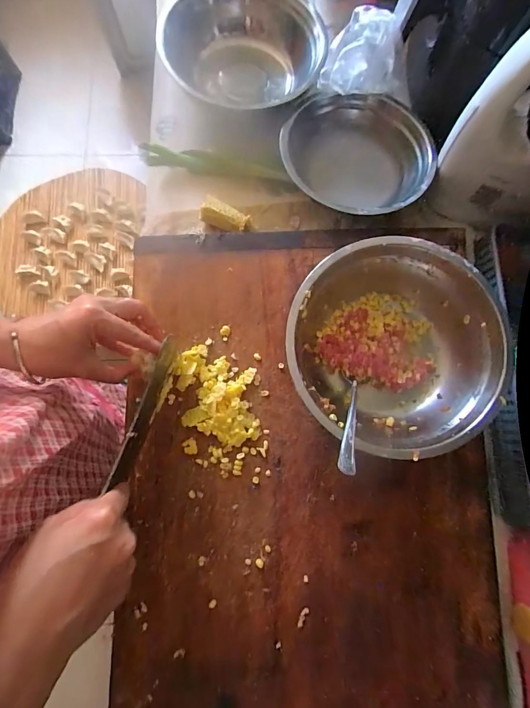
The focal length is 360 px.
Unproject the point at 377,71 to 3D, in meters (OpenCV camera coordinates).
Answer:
(0.137, -0.345, 0.435)

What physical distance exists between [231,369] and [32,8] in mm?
2012

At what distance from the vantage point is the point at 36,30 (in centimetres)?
150.7

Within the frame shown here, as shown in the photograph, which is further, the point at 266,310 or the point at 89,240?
the point at 89,240

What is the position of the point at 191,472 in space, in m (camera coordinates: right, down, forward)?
(-0.079, 0.126, 0.380)

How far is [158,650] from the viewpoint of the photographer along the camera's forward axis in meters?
0.349

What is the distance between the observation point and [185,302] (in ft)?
1.397

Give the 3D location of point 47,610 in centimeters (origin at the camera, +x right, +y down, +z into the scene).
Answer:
(-12.6, 14.8, 20.7)

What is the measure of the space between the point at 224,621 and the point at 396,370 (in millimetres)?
304

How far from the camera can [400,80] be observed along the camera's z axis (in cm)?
43.8

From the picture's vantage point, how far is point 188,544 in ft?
1.212

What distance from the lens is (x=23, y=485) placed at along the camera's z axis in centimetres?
25.4

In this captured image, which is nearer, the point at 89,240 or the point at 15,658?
the point at 15,658

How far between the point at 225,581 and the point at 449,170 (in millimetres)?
515

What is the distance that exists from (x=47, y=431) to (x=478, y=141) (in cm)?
49.9

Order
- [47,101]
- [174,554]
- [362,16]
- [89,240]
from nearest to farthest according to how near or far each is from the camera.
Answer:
[174,554], [362,16], [89,240], [47,101]

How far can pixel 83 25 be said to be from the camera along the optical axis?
1.443 meters

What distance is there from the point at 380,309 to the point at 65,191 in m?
0.976

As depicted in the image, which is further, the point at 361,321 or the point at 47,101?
the point at 47,101

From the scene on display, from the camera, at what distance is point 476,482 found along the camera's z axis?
375mm

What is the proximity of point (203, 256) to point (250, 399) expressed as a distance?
0.184m

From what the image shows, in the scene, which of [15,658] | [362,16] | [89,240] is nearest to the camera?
[15,658]

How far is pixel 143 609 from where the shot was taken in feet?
1.160
